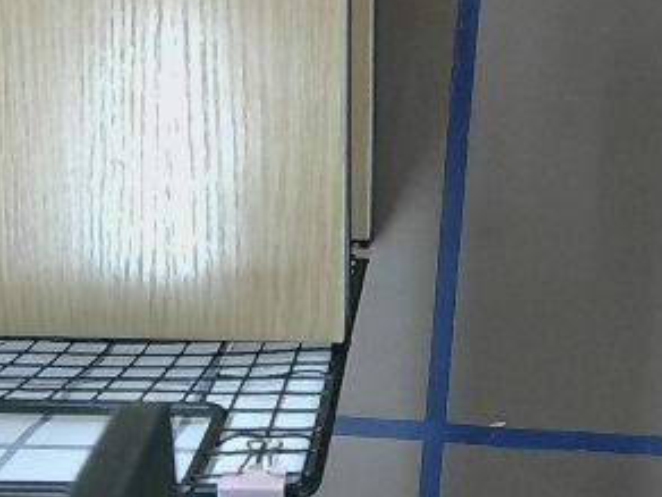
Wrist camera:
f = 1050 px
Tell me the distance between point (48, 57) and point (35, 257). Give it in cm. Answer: Around 8.1cm
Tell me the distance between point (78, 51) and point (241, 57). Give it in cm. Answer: Around 6.4cm
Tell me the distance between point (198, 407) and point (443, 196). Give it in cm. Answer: Around 15.5cm
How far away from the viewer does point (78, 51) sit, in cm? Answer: Around 40.8cm
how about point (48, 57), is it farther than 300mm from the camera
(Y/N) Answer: Y
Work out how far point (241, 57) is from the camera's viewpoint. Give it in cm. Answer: Around 42.9cm
